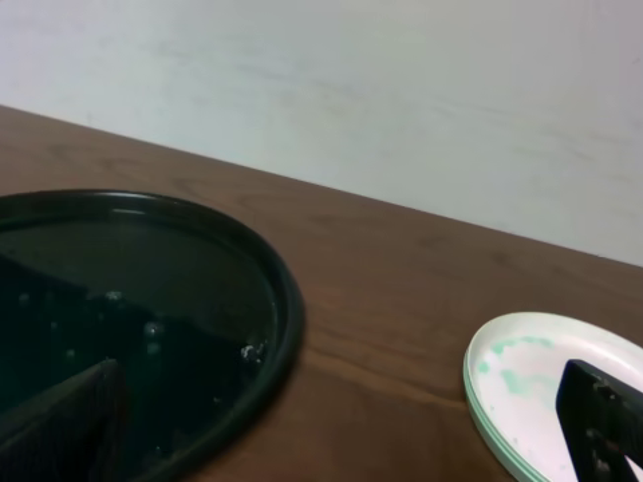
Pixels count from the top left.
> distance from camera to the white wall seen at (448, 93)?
It's about 20.9 inches away.
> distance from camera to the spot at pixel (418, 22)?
It's about 20.0 inches away.
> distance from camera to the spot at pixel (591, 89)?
It's about 19.2 inches away.
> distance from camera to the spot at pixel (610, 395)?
It's about 3.0 inches away.
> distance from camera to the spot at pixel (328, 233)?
It's about 20.2 inches away.
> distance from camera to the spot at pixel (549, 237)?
It's about 22.7 inches away.
